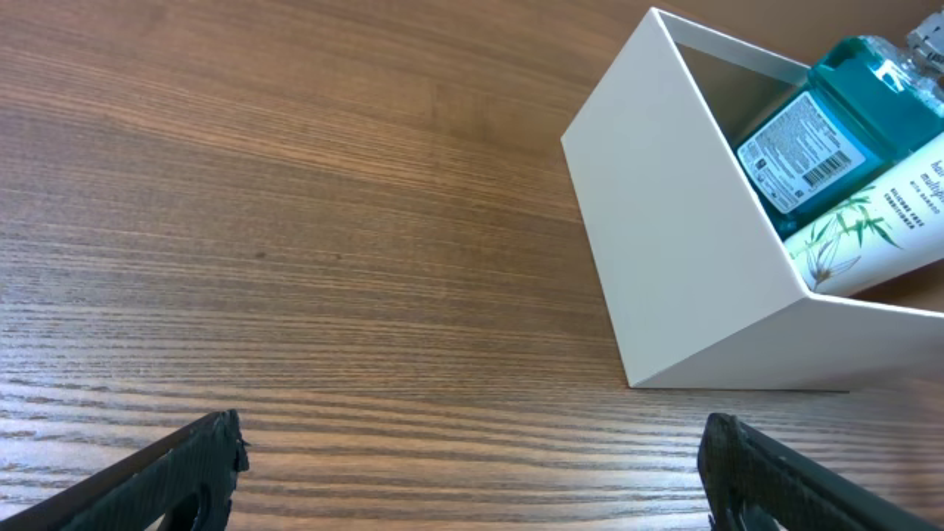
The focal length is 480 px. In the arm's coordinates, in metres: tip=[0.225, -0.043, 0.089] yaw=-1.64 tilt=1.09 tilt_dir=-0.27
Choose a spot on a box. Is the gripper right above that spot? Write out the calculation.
Box: at (723, 323)
Spot straight below the gripper: (371, 504)
Error right in the picture ≈ 0.124 m
Error up in the picture ≈ 0.066 m
Picture right, in the arm's axes = (cos(yaw), sin(yaw)) = (cos(-1.64), sin(-1.64)) = (-0.069, -0.998)
Picture up, in the arm's axes = (-sin(yaw), cos(yaw)) = (0.998, -0.069)
Move = error right × picture right + error up × picture up = 0.124 × (-0.069, -0.998) + 0.066 × (0.998, -0.069) = (0.057, -0.128) m
New position = tip + move = (0.225, -0.043) + (0.057, -0.128) = (0.282, -0.171) m
Length of the move = √(0.057² + (-0.128)²) = 0.140 m
Lined up (within 0.02 m)? 0.140 ≥ 0.02, so no
